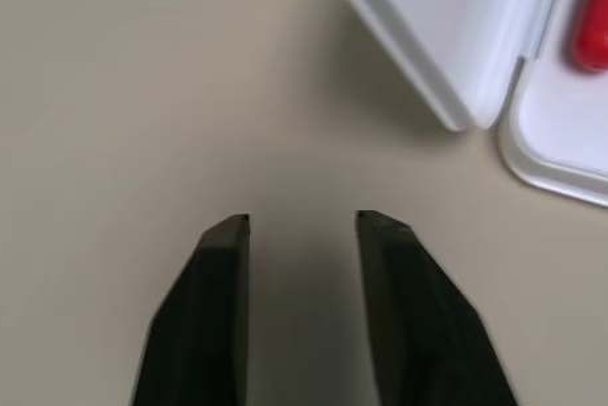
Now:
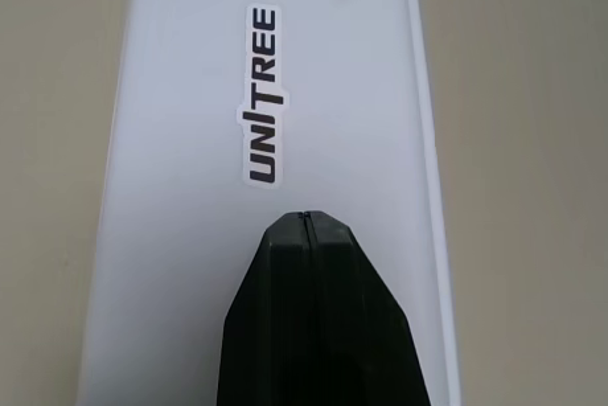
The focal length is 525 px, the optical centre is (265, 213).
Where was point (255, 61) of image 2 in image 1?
out of view
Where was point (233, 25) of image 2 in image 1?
out of view
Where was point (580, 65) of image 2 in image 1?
out of view
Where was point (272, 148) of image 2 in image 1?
out of view
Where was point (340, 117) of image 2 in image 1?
out of view
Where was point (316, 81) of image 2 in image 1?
out of view
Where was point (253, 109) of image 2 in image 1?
out of view
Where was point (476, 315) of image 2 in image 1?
out of view
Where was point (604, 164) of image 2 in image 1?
out of view
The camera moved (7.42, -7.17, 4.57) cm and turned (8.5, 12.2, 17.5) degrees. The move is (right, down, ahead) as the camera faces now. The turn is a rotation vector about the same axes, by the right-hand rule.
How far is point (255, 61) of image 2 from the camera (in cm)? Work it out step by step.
In image 1: out of view, so can't triangulate
Depth ~ 14.3 cm
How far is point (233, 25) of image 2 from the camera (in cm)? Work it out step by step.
In image 1: out of view, so can't triangulate
Depth ~ 14.6 cm
